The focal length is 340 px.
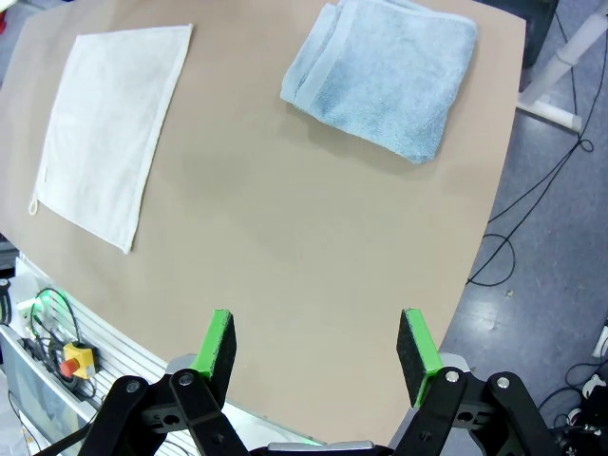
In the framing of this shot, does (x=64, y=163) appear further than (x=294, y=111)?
Yes

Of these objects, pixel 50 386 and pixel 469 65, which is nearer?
pixel 469 65

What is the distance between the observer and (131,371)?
696mm

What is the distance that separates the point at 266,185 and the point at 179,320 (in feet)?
0.767

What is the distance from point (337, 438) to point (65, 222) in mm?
593

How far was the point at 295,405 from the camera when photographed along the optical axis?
420 millimetres

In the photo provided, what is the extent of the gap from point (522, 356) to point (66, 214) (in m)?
1.510

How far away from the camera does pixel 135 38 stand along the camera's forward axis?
1.518 ft

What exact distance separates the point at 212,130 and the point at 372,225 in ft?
0.787

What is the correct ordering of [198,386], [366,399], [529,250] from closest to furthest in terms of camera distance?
[198,386] → [366,399] → [529,250]

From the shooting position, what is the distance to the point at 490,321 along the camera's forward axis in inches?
45.22

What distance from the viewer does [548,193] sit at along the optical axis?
104.8 cm

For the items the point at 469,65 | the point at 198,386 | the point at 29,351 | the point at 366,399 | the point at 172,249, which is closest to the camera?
the point at 198,386

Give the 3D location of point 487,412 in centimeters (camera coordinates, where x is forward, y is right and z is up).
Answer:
(9.0, 5.8, -5.6)

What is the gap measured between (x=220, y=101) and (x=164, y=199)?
157 mm

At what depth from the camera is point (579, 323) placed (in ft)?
3.376

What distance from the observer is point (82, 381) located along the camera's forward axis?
76.0 cm

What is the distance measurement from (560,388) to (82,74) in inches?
72.75

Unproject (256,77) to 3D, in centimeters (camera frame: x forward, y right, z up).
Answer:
(40.5, -6.4, 20.4)

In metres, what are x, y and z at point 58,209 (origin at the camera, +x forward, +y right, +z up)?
(0.542, -0.479, 0.054)

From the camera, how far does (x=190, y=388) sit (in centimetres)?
9.7

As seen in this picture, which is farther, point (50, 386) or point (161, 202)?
point (50, 386)

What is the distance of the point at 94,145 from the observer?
19.65 inches
